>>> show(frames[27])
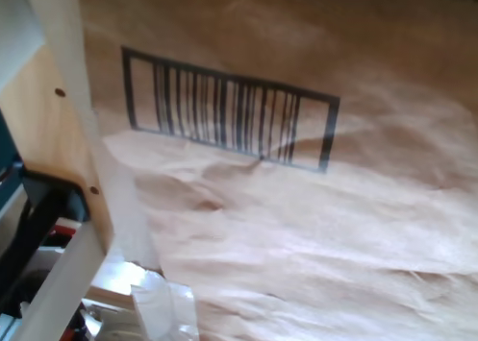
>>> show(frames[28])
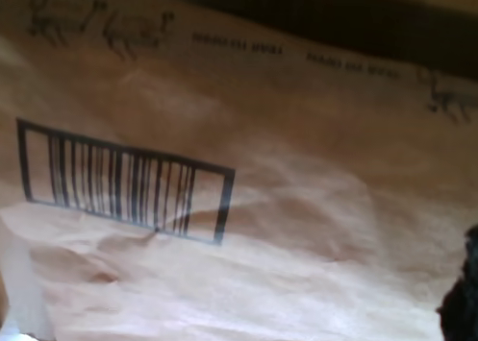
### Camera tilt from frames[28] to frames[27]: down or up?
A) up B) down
B

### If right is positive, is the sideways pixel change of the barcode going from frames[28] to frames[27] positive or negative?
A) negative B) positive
B

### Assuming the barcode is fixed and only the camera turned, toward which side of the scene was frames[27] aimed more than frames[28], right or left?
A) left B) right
A

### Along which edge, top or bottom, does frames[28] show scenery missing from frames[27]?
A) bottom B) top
B

